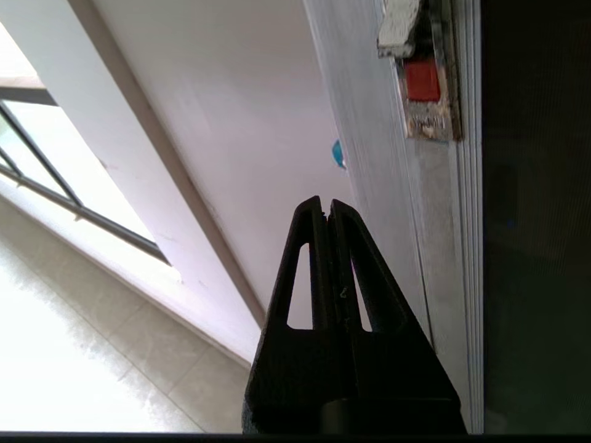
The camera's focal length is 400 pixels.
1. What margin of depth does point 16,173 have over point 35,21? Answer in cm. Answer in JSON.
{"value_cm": 185.3}
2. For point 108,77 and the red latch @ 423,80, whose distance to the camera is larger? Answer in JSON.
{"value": "point 108,77"}
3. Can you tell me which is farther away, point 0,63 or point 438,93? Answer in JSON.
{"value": "point 0,63"}
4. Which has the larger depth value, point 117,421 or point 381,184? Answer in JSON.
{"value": "point 117,421"}
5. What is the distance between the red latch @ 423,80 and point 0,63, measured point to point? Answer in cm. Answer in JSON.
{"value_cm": 192.1}
